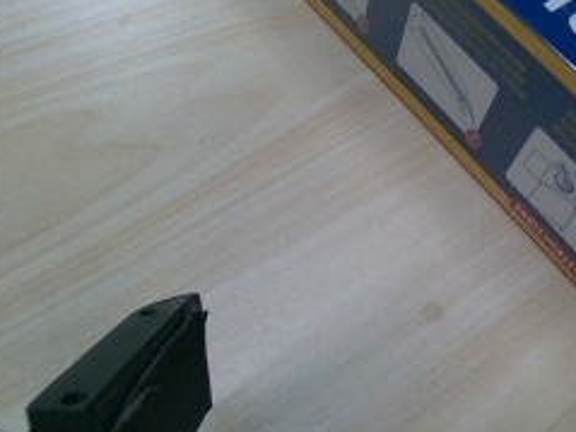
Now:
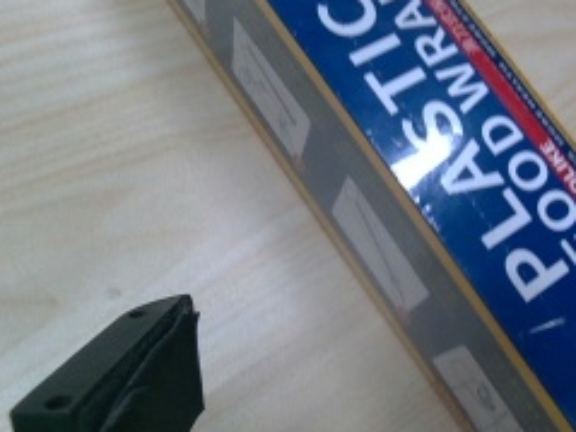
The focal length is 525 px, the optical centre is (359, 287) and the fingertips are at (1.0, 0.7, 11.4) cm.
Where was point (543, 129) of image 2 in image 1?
out of view
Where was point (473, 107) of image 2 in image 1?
out of view
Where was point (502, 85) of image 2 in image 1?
out of view
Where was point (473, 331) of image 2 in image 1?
[545, 98]
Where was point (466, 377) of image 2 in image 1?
[542, 170]
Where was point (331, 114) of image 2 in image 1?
out of view
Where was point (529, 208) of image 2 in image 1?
out of view
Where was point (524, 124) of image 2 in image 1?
out of view
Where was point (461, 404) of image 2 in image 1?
[538, 211]
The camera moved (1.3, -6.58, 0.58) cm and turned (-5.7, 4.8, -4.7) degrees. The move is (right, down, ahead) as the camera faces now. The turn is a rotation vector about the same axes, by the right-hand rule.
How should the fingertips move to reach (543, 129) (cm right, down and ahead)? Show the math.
Same point in image 1: out of view, so can't triangulate
Estimated depth: about 12.5 cm
Right of the camera = (x - centre x) * depth / focal length = (543 - 359) * 12.5 / 525 = 4.4 cm
Down from the camera = (y - centre y) * depth / focal length = (129 - 287) * 12.5 / 525 = -3.8 cm
Offset = (right, down, depth) - fingertips = (4.4, -3.8, 12.5) - (1.0, 0.7, 11.4) = (3.4, -4.5, 1.1) cm
Between the fingers? no
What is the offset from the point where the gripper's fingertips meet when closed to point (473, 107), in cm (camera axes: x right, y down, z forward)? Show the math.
Same point in image 1: out of view, so can't triangulate
Estimated depth: about 12.3 cm
Right of the camera = (x - centre x) * depth / focal length = (473 - 359) * 12.3 / 525 = 2.7 cm
Down from the camera = (y - centre y) * depth / focal length = (107 - 287) * 12.3 / 525 = -4.2 cm
Offset = (right, down, depth) - fingertips = (2.7, -4.2, 12.3) - (1.0, 0.7, 11.4) = (1.7, -4.9, 0.9) cm
Between the fingers? no
